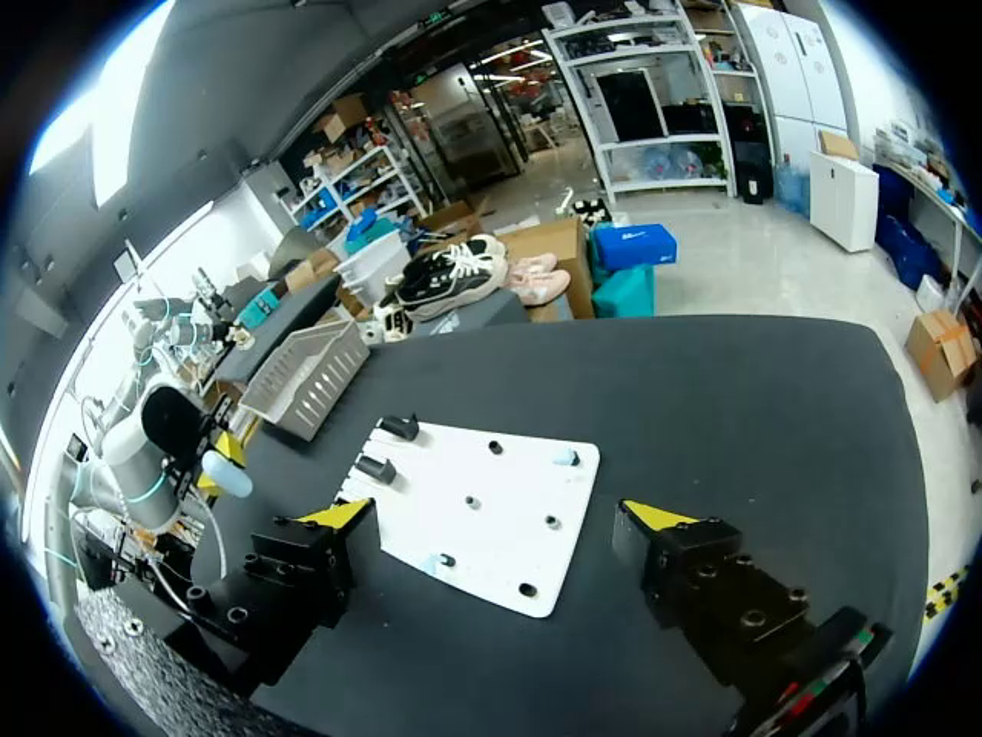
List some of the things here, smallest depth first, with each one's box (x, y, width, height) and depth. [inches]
- white plastic board: [338, 422, 262, 195]; 10.7 in
- gray plastic basket: [239, 321, 129, 120]; 26.7 in
- black sneaker: [396, 249, 112, 72]; 30.5 in
- black sneaker: [404, 235, 102, 48]; 32.4 in
- pink shoe: [506, 270, 65, 37]; 34.7 in
- pink shoe: [511, 253, 48, 22]; 38.4 in
- blue box: [592, 266, 63, 52]; 44.0 in
- blue box: [597, 224, 80, 46]; 44.3 in
- cardboard box: [500, 218, 94, 101]; 44.3 in
- white plastic bin: [334, 230, 76, 76]; 64.7 in
- cardboard box: [285, 249, 54, 44]; 79.4 in

